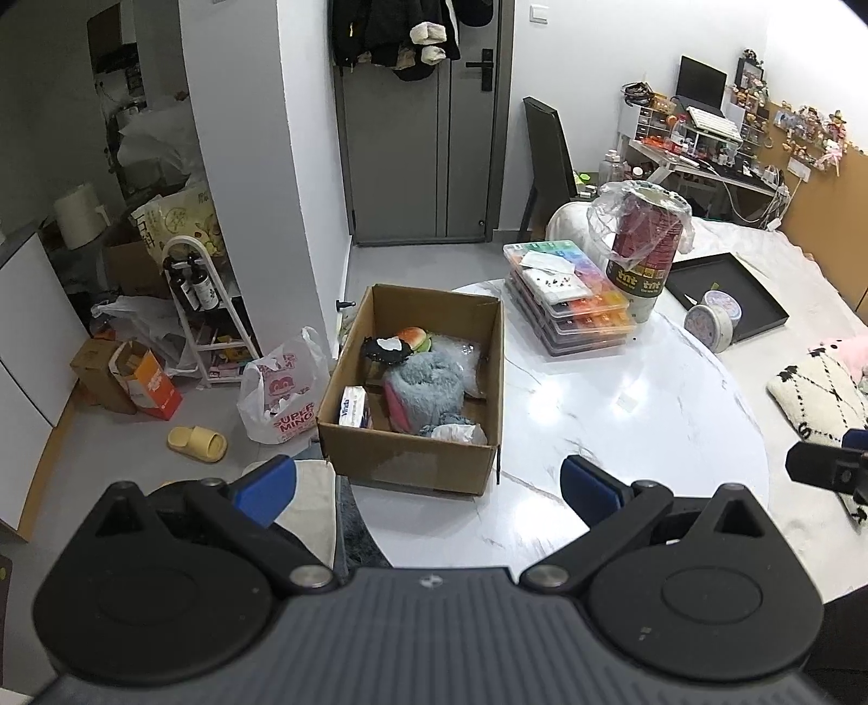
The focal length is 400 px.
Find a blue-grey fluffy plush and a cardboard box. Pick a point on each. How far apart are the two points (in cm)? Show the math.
Blue-grey fluffy plush: at (426, 383), depth ≈ 40.6 cm
Cardboard box: at (375, 454), depth ≈ 34.6 cm
Offset across the image ≈ 7.4 cm
Depth offset = 40.6 - 34.6 = 6.0 cm
Straight-line distance = sqrt(offset across the image^2 + depth offset^2) = sqrt(7.4^2 + 6.0^2) = 9.5 cm
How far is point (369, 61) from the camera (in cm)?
132.0
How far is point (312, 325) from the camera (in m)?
1.28
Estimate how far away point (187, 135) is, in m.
0.86
